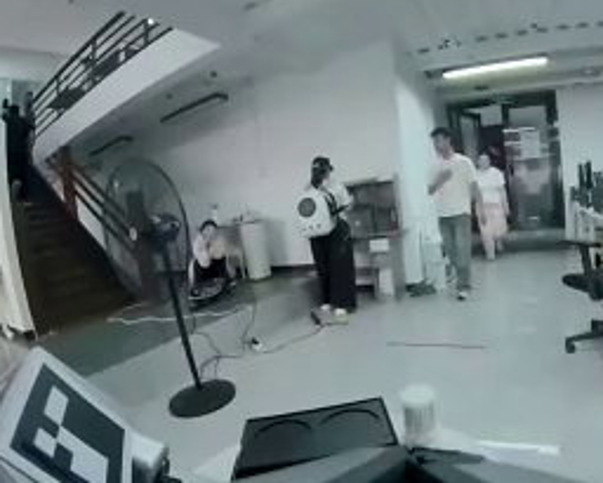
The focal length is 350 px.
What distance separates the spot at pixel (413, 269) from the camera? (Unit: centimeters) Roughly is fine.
387
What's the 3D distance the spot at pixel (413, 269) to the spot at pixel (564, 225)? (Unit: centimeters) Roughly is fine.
259
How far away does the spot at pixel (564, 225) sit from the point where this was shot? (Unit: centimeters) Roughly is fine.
420
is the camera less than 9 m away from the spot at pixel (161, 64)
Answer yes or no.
yes
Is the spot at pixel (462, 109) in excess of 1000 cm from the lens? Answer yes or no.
no
